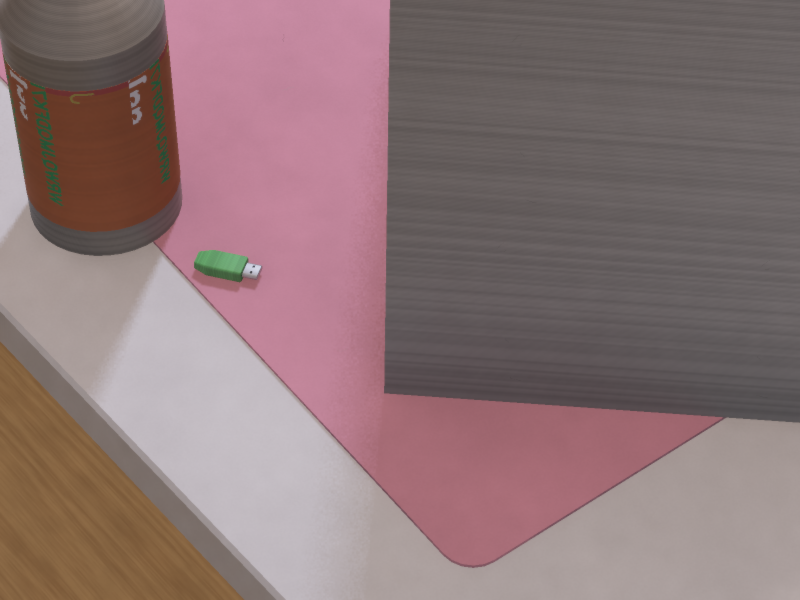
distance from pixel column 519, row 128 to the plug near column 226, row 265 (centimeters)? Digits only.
19.8

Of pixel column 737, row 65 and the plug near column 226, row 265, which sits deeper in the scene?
plug near column 226, row 265

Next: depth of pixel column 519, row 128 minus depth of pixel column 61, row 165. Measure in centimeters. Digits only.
-12.6

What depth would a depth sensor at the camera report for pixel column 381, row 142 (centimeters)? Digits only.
90.1

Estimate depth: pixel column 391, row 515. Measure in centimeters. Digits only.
75.3

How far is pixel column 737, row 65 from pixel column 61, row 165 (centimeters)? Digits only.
30.2

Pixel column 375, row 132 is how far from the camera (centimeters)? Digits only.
90.6

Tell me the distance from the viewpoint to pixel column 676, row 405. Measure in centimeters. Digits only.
78.6

